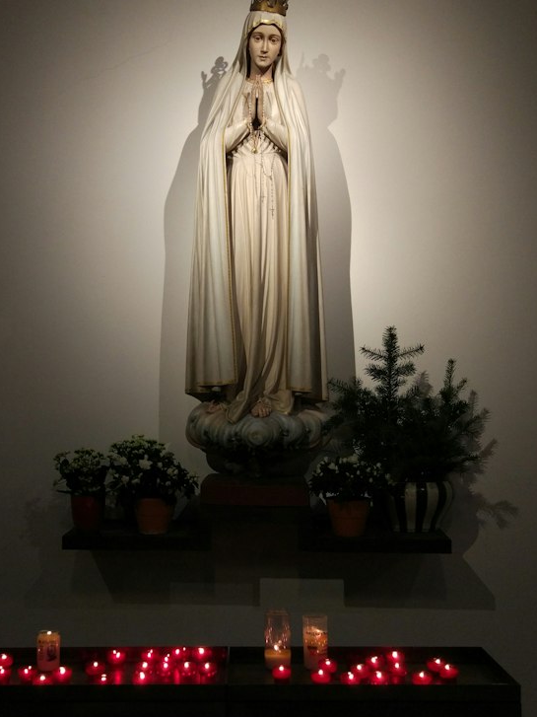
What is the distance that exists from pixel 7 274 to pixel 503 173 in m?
2.04

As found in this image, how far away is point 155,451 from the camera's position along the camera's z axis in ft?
12.0

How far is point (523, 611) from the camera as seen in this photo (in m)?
3.92

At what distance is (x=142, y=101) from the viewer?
4102 millimetres

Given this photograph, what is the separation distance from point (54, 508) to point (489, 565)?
176 centimetres

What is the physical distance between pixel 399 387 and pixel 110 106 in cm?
164

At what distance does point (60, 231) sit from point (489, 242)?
1.73 metres

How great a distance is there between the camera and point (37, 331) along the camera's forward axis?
3989mm

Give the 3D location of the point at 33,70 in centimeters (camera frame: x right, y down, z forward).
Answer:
(-96, -117, 408)

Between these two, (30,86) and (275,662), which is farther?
(30,86)

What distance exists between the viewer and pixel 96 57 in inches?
161

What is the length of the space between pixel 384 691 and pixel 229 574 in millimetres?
1445

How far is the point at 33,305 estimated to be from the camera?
400 cm

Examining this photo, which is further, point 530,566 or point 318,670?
point 530,566

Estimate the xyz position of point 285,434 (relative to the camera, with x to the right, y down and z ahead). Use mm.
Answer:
(60, 276, 3572)

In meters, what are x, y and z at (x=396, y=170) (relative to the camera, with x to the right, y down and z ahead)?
(0.52, -0.76, 4.09)

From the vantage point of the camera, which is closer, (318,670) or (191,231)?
(318,670)

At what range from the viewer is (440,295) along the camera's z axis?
403 cm

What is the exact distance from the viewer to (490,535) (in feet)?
13.0

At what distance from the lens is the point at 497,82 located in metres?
4.12

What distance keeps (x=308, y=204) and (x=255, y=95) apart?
46 centimetres
